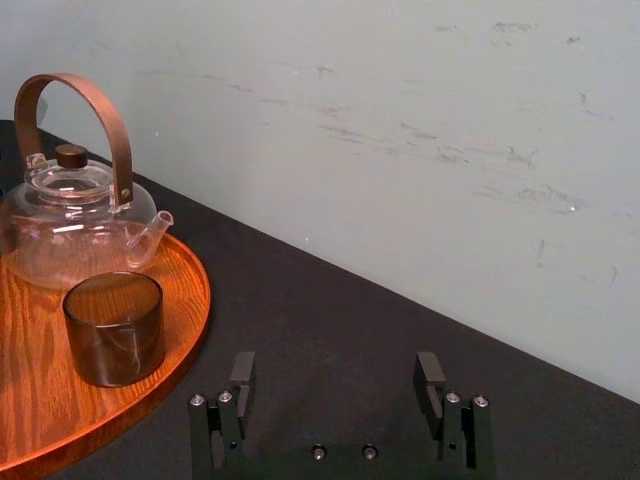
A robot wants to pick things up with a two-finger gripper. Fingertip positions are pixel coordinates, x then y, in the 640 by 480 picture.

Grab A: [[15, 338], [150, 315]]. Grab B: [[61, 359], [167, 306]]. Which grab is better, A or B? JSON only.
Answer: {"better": "B", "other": "finger_hits_object"}

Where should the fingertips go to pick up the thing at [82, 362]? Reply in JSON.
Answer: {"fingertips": [[49, 337], [177, 316]]}

